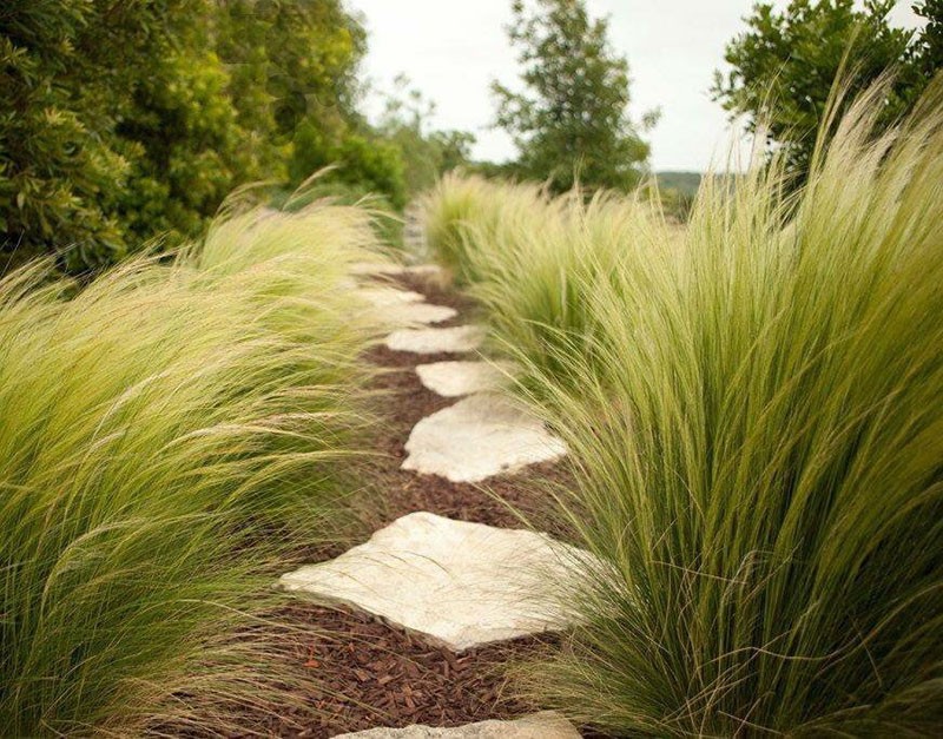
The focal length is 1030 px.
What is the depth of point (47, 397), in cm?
146.7
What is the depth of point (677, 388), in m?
1.469
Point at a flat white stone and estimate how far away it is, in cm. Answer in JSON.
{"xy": [449, 580], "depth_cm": 182.9}
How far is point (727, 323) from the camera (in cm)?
144.0
